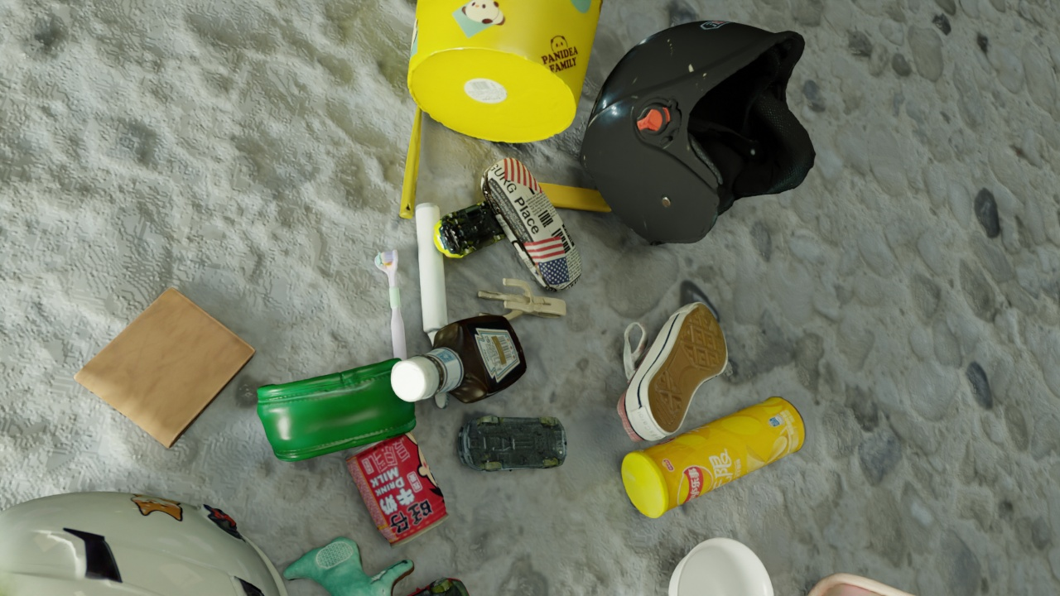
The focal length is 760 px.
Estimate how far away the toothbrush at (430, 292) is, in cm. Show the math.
Edges: (426, 203), (441, 408)
Actual span across the line of sight ~ 21.5 cm
Span in the image = sqrt((441 - 426)**2 + (408 - 203)**2) = 206 px
Depth = focal length * actual span / span in the image = 760 * 21.5 / 206 = 79.3 cm
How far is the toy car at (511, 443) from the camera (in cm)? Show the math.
Edges: (456, 443), (567, 443)
Actual span across the line of sight ~ 11.2 cm
Span in the image = 567 - 456 = 111 px
Depth = focal length * actual span / span in the image = 760 * 11.2 / 111 = 76.7 cm
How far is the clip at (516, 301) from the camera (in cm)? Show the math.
Edges: (482, 298), (561, 299)
Actual span across the line of sight ~ 8.5 cm
Span in the image = sqrt((561 - 482)**2 + (299 - 298)**2) = 79 px
Depth = focal length * actual span / span in the image = 760 * 8.5 / 79 = 81.8 cm
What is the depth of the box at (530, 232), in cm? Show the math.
Edges: (492, 164), (572, 285)
Actual span across the line of sight ~ 16.2 cm
Span in the image = sqrt((572 - 492)**2 + (285 - 164)**2) = 145 px
Depth = focal length * actual span / span in the image = 760 * 16.2 / 145 = 84.9 cm
